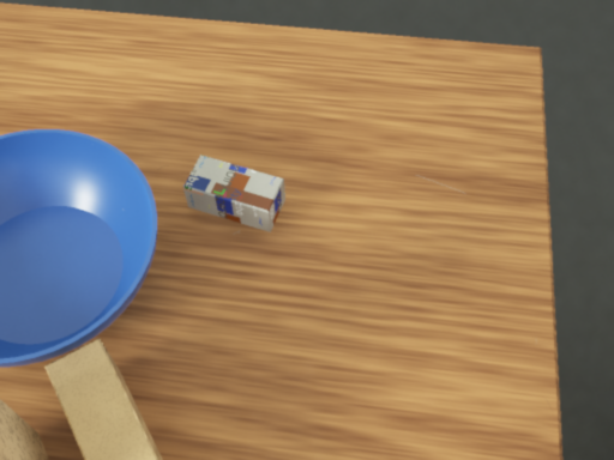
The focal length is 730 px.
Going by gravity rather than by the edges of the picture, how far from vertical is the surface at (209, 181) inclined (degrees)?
90

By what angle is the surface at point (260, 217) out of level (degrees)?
90

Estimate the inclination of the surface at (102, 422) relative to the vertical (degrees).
90

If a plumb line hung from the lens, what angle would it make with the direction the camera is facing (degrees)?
32

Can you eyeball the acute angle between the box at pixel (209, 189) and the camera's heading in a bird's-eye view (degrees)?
69

